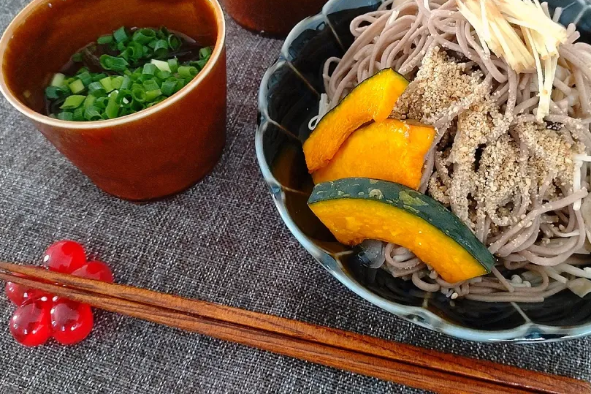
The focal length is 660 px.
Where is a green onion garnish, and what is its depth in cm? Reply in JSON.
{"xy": [123, 75], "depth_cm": 26.7}
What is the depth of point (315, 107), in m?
0.287
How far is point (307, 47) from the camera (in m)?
0.278
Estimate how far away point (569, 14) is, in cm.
28.3
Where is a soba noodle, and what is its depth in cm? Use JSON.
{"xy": [514, 132], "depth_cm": 24.9}
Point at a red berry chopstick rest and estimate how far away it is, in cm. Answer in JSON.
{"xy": [54, 308], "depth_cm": 24.0}
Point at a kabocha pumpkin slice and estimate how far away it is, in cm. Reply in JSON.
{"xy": [400, 224], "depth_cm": 22.0}
